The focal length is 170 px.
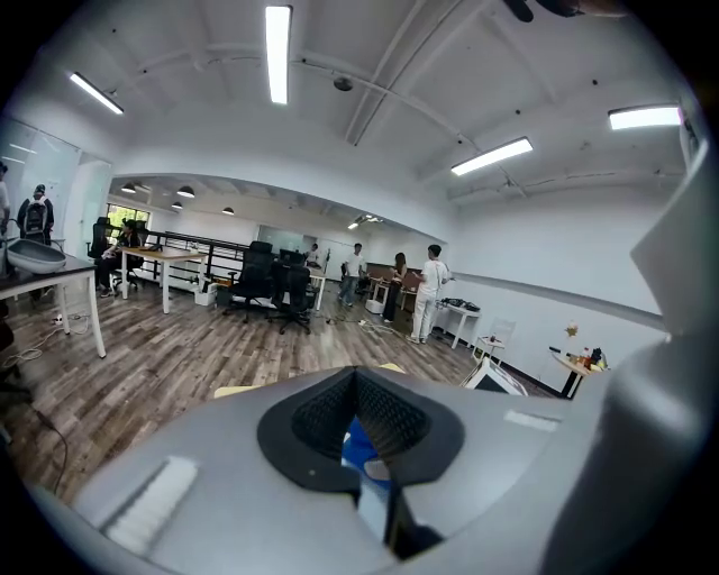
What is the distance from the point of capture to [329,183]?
2860 millimetres

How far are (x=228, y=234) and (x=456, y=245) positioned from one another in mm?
6950

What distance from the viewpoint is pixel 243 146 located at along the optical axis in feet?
7.29

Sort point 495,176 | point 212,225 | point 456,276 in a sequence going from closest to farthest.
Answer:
point 495,176 → point 456,276 → point 212,225

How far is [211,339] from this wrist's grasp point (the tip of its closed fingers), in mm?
2193

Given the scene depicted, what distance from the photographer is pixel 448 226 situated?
3809 mm

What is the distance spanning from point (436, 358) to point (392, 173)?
12.066 feet

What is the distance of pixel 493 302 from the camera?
9.479 feet

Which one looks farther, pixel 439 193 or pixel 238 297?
pixel 439 193

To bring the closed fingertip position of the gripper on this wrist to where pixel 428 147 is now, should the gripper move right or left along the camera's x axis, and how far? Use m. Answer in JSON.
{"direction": "right", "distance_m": 1.293}

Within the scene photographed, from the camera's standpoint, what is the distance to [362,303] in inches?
207.69

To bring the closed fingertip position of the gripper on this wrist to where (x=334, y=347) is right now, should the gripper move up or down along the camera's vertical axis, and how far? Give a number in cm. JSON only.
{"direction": "down", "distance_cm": 77.6}

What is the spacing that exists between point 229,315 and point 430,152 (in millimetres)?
4457

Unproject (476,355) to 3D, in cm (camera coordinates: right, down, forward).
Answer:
(228.9, 134.7, 272.9)

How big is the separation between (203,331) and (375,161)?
13.427ft

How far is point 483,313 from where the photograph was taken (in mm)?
3052

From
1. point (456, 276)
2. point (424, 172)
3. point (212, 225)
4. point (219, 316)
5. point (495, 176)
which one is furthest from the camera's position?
point (212, 225)

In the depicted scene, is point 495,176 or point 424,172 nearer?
point 495,176

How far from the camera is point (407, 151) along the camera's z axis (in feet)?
9.03

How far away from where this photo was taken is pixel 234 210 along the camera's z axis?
4636 mm

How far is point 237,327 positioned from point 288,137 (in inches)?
133.48

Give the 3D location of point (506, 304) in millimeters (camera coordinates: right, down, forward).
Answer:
(2860, 374, 2645)

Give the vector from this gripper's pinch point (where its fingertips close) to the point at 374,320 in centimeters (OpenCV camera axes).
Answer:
(37.8, 74.6, 367.7)

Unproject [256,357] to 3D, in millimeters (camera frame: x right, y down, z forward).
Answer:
(-1025, 735, 1499)

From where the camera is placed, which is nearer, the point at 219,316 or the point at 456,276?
the point at 219,316

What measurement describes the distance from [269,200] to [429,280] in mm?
5172

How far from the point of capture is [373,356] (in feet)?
7.07
